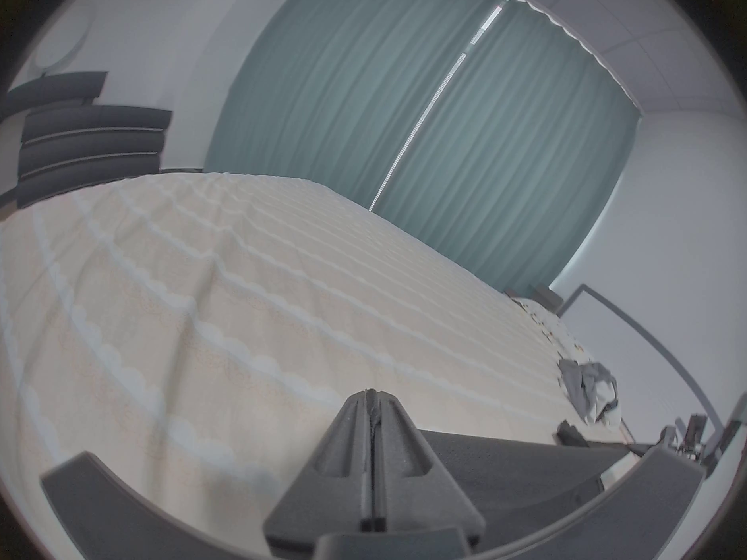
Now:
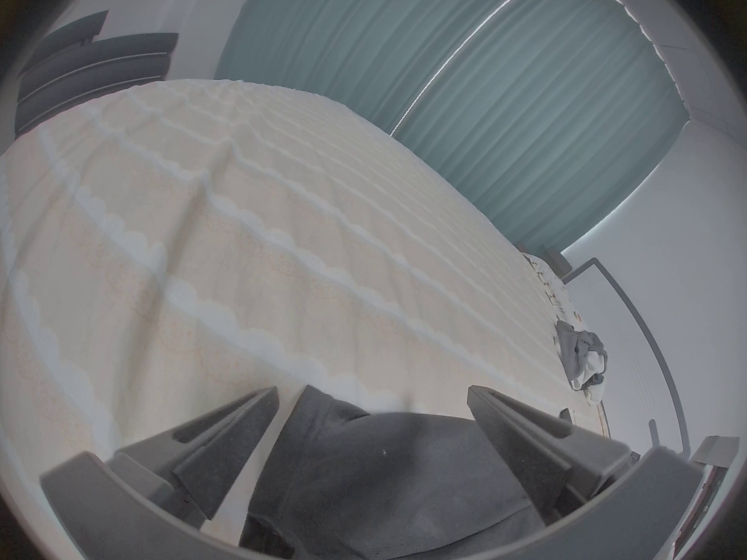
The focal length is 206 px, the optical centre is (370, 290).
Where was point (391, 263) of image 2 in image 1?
[375, 366]
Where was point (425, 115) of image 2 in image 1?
[400, 185]
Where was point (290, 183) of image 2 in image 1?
[272, 297]
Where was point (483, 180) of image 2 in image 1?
[462, 235]
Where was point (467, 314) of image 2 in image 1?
[458, 397]
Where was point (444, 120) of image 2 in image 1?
[418, 187]
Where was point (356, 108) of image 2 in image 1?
[337, 185]
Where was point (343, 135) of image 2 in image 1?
[324, 223]
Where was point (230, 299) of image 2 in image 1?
[226, 435]
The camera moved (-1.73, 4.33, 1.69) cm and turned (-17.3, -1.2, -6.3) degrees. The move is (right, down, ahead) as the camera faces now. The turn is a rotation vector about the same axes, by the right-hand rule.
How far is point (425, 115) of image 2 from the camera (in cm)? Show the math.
Match in image 1: (400, 185)
Lens distortion: too large to triangulate
Depth: about 108.7 cm
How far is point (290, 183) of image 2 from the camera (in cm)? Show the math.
Match in image 1: (272, 297)
Lens distortion: too large to triangulate
Depth: about 19.4 cm
